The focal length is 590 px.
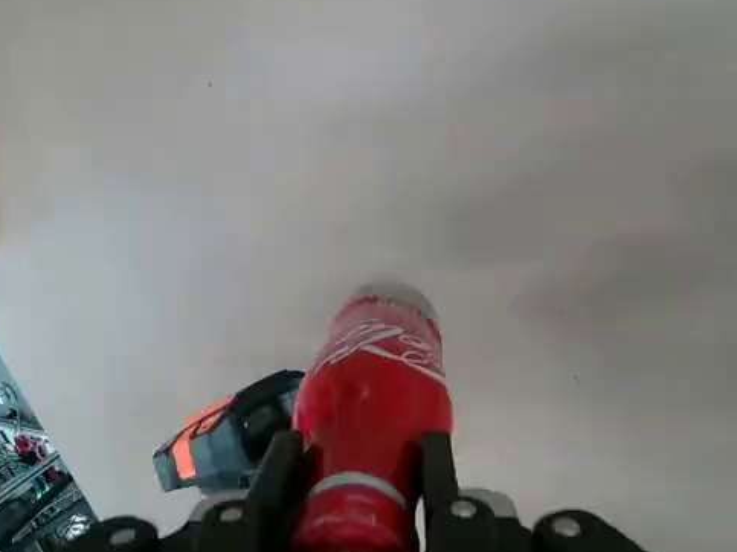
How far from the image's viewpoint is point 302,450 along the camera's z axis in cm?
14.5

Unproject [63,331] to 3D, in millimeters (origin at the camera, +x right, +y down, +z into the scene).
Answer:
(-529, 96, 1055)

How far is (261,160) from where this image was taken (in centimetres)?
60.5

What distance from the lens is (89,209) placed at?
833mm

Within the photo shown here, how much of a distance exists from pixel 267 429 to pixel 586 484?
38.1 centimetres

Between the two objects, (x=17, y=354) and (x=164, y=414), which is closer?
(x=164, y=414)

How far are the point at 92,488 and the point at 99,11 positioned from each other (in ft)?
3.500

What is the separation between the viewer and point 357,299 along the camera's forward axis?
0.844 ft

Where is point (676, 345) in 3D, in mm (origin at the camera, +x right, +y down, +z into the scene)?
(237, 54, 444)

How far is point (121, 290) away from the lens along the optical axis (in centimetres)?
88.3

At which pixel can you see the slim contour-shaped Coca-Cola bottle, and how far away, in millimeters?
(374, 436), 151 millimeters

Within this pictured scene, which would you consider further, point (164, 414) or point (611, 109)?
point (164, 414)

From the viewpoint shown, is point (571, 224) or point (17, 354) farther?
point (17, 354)

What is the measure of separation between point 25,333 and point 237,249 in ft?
2.279

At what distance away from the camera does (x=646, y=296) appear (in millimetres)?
441

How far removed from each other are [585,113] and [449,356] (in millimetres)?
271

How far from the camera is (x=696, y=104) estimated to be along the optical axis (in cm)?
36.4

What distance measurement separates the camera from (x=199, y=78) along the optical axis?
0.603 m
